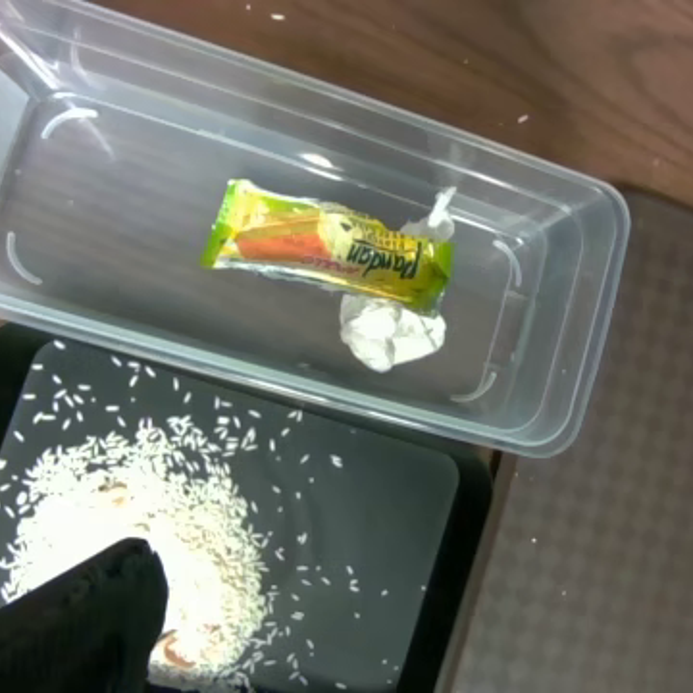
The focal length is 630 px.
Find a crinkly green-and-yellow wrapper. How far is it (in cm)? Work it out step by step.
Location: (283, 237)
Endpoints: (216, 221), (449, 271)
Apparent size = √((449 − 216)² + (271 − 221)²) = 238 px
Physical size ≈ 13.2 cm
Depth = focal length × physical size ÷ apparent size = 630 × 13.2 ÷ 238 = 34.9 cm
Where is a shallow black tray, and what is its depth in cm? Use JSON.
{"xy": [378, 653], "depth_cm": 36.7}
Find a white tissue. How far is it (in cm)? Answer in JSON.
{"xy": [391, 335], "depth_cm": 34.4}
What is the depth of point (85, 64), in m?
0.33
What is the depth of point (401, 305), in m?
0.33
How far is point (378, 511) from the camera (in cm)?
37.1
